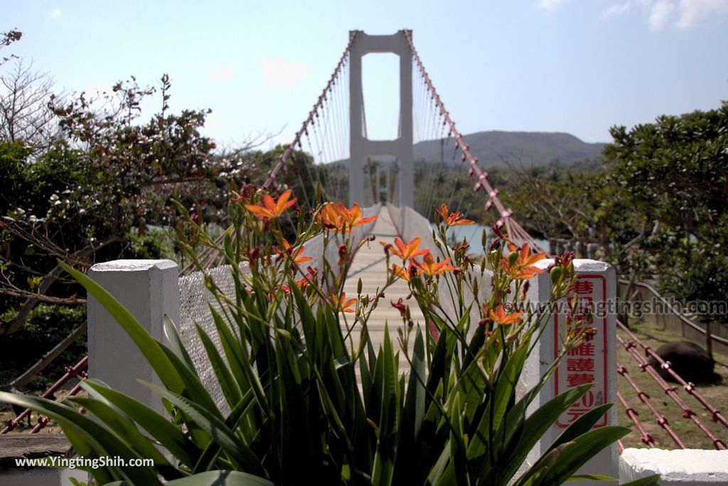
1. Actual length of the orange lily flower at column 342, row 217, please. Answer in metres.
0.070 metres.
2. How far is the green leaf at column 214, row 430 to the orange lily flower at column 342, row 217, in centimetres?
29.8 centimetres.
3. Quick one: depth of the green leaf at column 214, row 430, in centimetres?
103.3 centimetres.
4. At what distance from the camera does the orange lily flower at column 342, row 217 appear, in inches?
41.6 inches.
